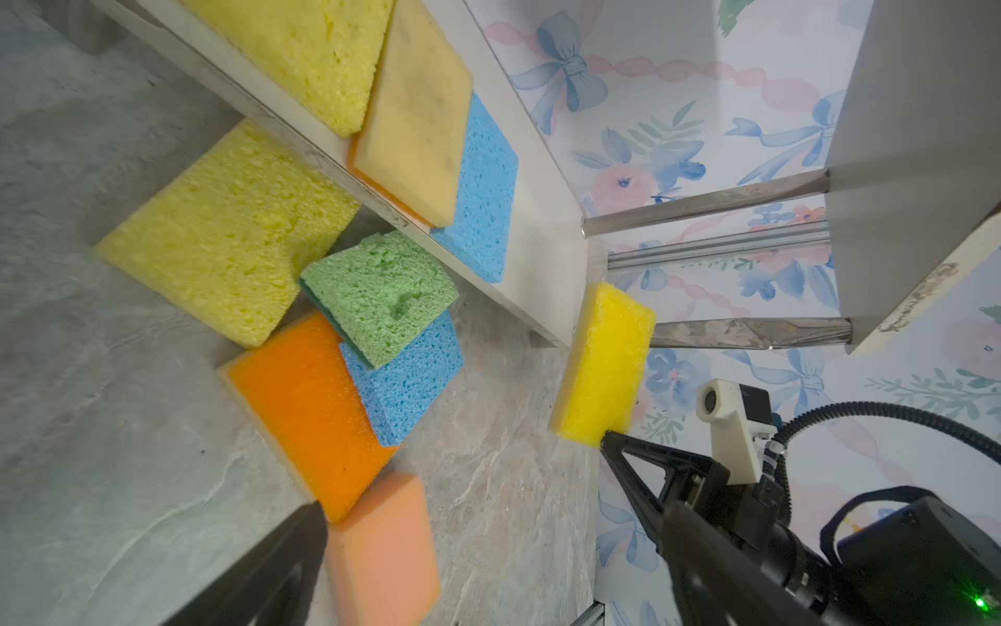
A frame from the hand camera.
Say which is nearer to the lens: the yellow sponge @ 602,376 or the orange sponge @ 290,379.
The orange sponge sits closer.
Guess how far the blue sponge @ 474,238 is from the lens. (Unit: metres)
Maybe 0.265 m.
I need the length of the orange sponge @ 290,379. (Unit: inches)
Somewhere around 4.5 in.
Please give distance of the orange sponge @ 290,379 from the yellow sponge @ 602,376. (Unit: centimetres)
The distance is about 21.9 cm.
